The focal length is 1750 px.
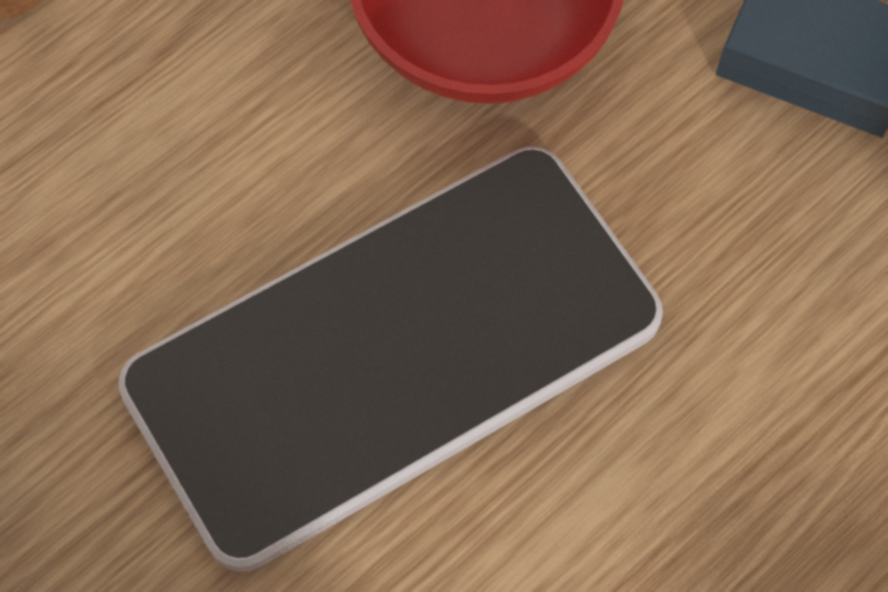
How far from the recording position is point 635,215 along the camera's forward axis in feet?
1.736

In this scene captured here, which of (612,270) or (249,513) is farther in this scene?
(612,270)

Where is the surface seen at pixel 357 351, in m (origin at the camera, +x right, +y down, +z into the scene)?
(-0.025, 0.016, 0.501)

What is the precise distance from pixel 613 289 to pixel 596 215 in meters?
0.025

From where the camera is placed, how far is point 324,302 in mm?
507

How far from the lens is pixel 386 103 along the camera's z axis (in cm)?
54.4

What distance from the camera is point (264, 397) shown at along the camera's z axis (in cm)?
49.5

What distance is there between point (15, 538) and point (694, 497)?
190mm

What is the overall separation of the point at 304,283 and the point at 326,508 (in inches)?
2.69

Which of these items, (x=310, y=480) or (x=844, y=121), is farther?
(x=844, y=121)

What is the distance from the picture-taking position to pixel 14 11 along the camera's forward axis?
1.807ft

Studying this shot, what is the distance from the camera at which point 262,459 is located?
48.7cm

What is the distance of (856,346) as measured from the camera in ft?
1.683

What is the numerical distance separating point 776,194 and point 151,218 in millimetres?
190

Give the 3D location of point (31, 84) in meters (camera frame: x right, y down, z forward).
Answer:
(-0.128, -0.066, 0.544)

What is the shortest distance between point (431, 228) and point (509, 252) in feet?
0.079

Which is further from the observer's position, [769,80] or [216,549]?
[769,80]

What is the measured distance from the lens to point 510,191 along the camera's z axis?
1.715ft

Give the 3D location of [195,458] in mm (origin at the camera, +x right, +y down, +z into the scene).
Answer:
(-69, 45, 487)

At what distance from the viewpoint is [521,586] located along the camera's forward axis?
48.2 centimetres

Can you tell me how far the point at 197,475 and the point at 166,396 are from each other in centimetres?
2.6
